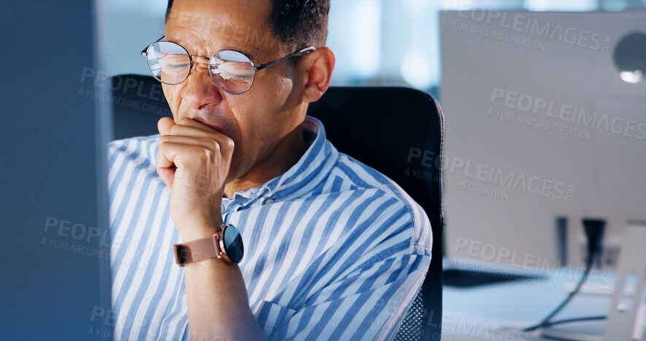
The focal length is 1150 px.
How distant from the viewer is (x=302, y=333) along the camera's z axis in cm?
150

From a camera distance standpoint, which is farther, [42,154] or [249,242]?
[249,242]

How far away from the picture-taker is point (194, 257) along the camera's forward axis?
1415 mm

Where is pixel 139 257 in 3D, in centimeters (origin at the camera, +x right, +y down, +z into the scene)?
(-27, 13, 168)

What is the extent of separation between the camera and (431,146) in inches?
67.4

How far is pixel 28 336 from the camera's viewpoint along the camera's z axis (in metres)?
0.81

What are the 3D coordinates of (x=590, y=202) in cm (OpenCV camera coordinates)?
(46, 6, 203)

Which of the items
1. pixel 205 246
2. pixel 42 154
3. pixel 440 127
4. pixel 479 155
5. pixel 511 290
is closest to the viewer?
pixel 42 154

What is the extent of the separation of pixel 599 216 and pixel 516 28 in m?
0.35

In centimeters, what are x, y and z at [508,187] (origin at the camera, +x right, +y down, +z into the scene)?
(32, 3, 207)

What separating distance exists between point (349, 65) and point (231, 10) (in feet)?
12.0

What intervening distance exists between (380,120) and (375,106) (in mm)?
23

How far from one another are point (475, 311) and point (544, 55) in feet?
1.74

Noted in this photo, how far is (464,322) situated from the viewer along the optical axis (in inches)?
82.7

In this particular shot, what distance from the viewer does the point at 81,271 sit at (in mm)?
799

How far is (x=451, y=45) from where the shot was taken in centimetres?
204

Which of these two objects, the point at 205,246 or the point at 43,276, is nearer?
the point at 43,276

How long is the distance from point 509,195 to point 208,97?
76 centimetres

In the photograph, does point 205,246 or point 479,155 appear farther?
point 479,155

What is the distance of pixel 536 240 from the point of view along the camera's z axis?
2.10m

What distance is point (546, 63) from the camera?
1972 millimetres

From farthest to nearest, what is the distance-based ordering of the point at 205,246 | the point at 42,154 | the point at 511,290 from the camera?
the point at 511,290, the point at 205,246, the point at 42,154

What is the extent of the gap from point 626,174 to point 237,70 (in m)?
0.79
